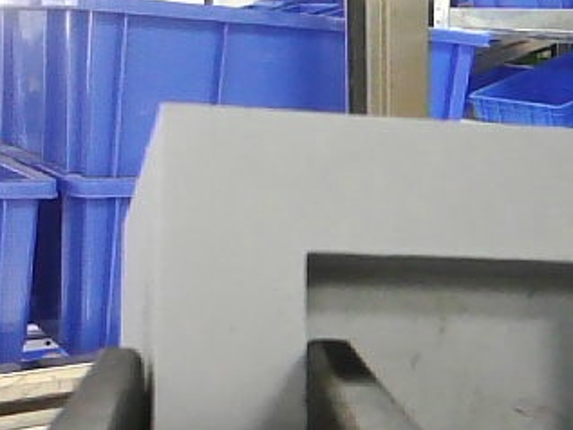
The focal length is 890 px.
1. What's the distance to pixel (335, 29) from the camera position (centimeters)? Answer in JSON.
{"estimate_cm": 86.8}
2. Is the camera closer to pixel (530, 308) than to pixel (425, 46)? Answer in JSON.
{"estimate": true}
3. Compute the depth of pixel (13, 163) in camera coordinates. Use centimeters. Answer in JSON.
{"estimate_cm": 83.8}
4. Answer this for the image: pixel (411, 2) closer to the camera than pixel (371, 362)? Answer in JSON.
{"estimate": false}
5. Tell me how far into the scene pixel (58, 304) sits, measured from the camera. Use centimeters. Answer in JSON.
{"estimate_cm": 82.3}
